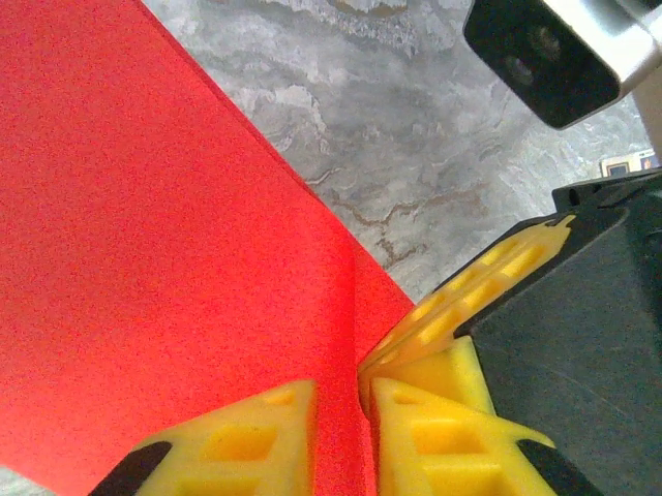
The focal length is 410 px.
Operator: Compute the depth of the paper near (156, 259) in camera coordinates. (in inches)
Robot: Approximately 4.1 in.
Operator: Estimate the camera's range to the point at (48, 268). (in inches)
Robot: Approximately 3.6 in.
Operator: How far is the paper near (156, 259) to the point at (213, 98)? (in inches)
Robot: Approximately 1.9 in.
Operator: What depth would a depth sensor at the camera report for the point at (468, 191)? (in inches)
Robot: Approximately 6.5 in.
